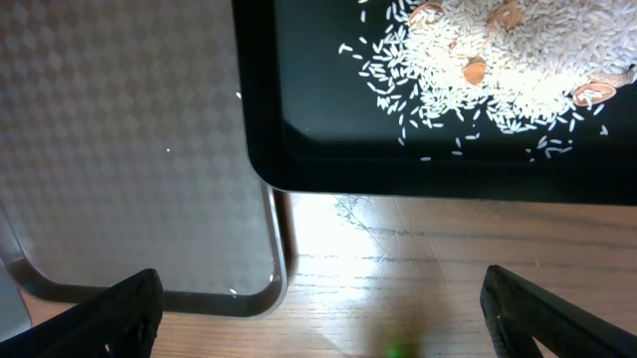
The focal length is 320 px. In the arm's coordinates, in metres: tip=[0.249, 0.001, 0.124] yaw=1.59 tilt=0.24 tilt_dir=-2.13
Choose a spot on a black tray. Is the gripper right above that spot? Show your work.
Black tray: pixel (328, 149)
Spot straight below the gripper: (353, 180)
Offset right in the picture ~ -0.019 m
Offset up in the picture ~ 0.013 m
Picture right, in the arm's axes = (cos(yaw), sin(yaw)) = (cos(1.59), sin(1.59)) = (-0.019, 1.000)
Picture up, in the arm's axes = (-sin(yaw), cos(yaw)) = (-1.000, -0.019)
Move = offset right * picture right + offset up * picture up = -0.019 * (-0.019, 1.000) + 0.013 * (-1.000, -0.019) = (-0.013, -0.019) m
Goal = tip + move = (0.249, 0.001) + (-0.013, -0.019) = (0.236, -0.018) m
Distance to move = sqrt((-0.013)**2 + (-0.019)**2) = 0.023 m
Lined up (within 0.02 m)? 0.023 >= 0.02, so no
